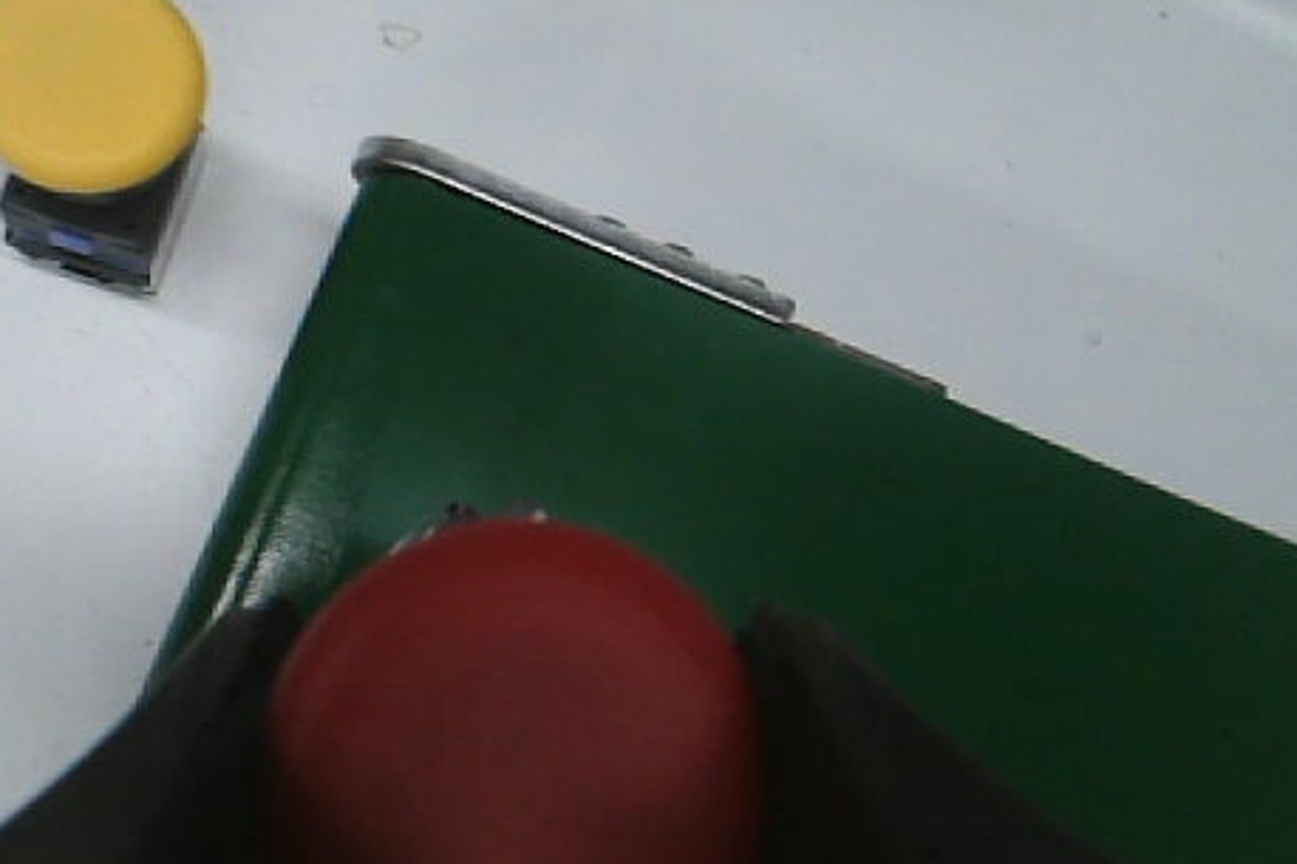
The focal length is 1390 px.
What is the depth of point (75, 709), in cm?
27.8
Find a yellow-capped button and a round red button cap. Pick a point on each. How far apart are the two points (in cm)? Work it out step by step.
Yellow-capped button: pixel (80, 69), depth ≈ 22.4 cm
Round red button cap: pixel (516, 797), depth ≈ 10.4 cm
Gap in the image plane ≈ 10.8 cm
Depth gap = 22.4 - 10.4 = 12.0 cm
Total distance = √(gap in the image plane² + depth gap²) = √(10.8² + 12.0²) = 16.1 cm
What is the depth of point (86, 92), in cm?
22.3
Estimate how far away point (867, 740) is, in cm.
9.8
